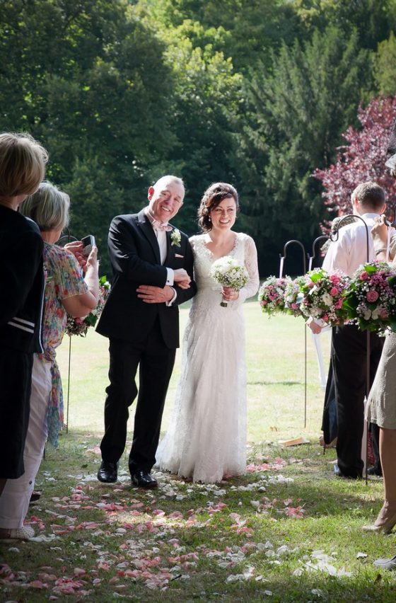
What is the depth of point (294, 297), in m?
7.246
